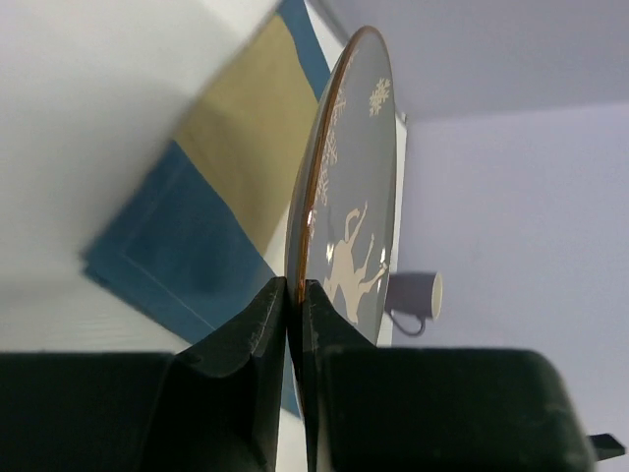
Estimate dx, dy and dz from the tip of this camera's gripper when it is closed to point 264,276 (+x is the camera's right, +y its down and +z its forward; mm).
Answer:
(-40, 17, 233)

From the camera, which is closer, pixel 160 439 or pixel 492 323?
pixel 160 439

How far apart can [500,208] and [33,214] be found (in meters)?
0.768

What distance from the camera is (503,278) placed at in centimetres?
75.3

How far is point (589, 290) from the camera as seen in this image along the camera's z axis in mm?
687

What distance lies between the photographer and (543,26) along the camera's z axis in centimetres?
53.6

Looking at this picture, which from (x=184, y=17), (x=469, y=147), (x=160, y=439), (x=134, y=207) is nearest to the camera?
(x=160, y=439)

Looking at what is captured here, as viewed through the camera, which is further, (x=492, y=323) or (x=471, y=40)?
(x=492, y=323)

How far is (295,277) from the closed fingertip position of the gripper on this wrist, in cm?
2.8

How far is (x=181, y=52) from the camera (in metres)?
0.278

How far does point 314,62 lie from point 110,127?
11.09 inches

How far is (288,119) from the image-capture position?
400 mm

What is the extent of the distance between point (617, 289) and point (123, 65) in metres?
0.810

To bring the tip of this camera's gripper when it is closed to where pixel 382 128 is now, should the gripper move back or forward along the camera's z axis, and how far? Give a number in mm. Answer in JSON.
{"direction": "forward", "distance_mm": 89}

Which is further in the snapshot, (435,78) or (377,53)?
(435,78)

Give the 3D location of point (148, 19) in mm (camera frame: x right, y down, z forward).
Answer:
(-108, -149, 254)

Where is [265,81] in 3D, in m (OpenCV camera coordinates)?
(-0.042, -0.154, 0.365)

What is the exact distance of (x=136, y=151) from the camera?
0.250 meters

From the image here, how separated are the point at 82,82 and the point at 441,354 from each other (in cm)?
25.4

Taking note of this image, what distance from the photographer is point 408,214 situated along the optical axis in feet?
2.771

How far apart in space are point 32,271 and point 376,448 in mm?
229

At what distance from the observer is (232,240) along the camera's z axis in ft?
1.105

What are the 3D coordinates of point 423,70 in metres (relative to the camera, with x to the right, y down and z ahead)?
(0.205, -0.313, 0.695)

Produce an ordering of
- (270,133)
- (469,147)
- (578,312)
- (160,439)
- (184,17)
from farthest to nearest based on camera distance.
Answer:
1. (469,147)
2. (578,312)
3. (270,133)
4. (184,17)
5. (160,439)

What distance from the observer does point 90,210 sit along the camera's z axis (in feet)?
0.742

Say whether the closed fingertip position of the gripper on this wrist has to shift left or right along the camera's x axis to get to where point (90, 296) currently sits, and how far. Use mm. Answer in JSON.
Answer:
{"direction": "left", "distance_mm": 127}

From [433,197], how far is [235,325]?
2.585ft
